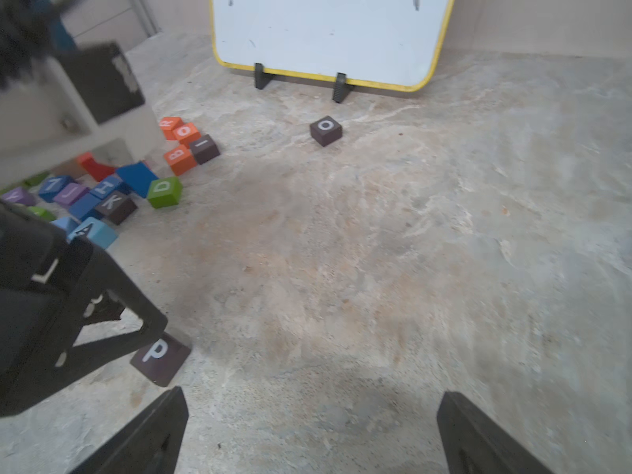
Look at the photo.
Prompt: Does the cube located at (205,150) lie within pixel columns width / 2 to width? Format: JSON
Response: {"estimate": "no"}

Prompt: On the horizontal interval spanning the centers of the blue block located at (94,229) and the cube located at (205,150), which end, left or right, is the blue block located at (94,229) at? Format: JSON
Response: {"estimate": "left"}

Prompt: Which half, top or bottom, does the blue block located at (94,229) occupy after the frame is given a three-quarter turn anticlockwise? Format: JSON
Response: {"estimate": "top"}

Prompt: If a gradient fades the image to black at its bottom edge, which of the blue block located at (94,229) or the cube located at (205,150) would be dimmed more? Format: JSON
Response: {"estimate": "the blue block"}

